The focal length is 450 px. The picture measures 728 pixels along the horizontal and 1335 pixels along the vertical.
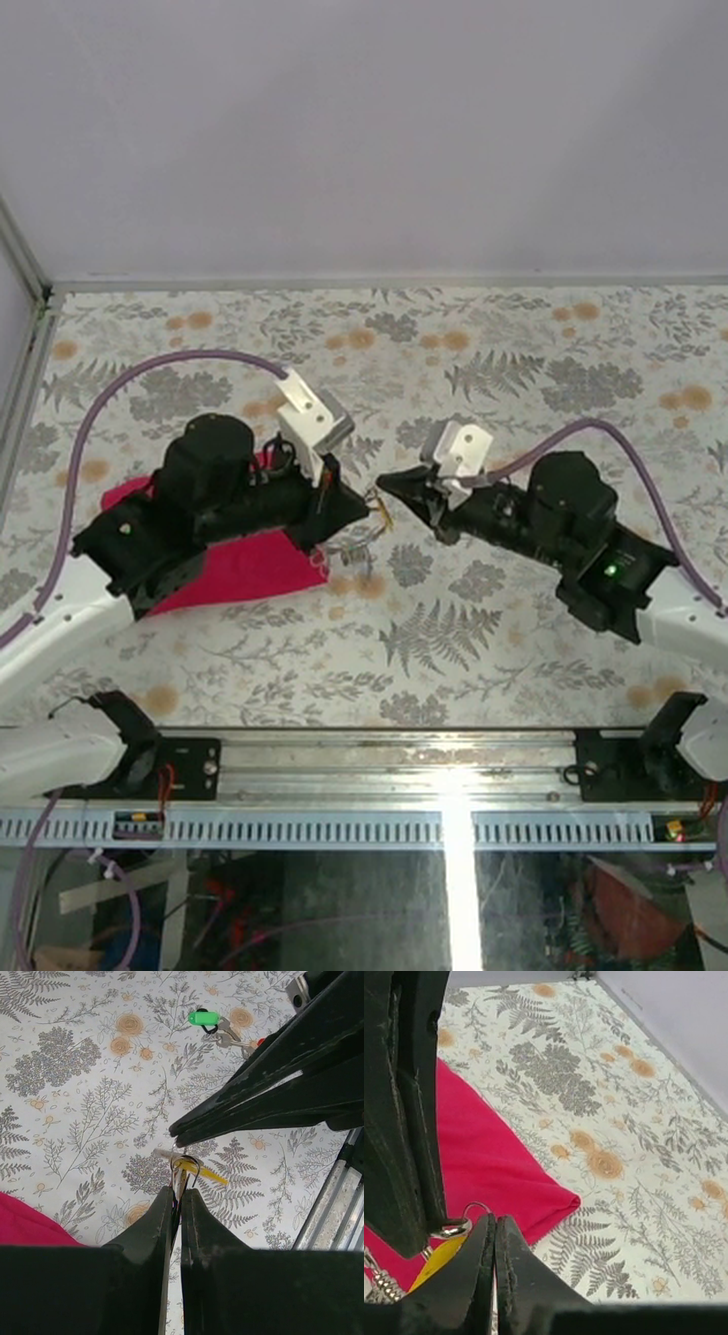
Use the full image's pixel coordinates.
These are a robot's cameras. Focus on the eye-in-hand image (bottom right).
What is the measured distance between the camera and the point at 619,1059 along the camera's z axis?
695 mm

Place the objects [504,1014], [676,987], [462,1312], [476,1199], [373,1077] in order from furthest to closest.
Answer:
1. [676,987]
2. [504,1014]
3. [476,1199]
4. [373,1077]
5. [462,1312]

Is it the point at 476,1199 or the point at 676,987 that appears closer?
the point at 476,1199

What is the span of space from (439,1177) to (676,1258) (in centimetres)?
38.7

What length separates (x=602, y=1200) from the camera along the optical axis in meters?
0.508

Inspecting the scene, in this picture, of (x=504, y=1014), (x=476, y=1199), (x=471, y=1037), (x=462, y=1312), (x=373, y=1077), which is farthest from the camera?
(x=504, y=1014)

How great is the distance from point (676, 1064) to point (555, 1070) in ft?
0.712

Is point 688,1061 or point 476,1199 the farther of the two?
point 688,1061

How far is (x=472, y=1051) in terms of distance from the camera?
60.7cm

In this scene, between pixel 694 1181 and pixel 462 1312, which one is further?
pixel 694 1181

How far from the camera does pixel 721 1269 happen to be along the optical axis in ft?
1.631

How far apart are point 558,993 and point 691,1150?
35.0 centimetres

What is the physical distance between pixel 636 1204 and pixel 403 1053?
422 millimetres

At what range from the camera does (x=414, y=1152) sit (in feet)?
0.485

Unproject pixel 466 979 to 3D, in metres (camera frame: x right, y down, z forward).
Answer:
(-0.137, -0.298, 0.774)

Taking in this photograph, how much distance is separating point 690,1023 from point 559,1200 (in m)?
0.428

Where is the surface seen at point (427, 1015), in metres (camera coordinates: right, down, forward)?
(-0.036, -0.041, 0.134)

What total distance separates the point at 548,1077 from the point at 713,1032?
268 mm

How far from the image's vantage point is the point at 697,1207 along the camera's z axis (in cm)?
54.5

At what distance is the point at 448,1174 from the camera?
0.452 meters

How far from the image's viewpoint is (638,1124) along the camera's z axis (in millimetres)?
610

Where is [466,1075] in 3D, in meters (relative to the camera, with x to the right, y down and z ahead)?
(-0.101, -0.099, 0.574)

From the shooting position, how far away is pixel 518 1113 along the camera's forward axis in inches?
21.89
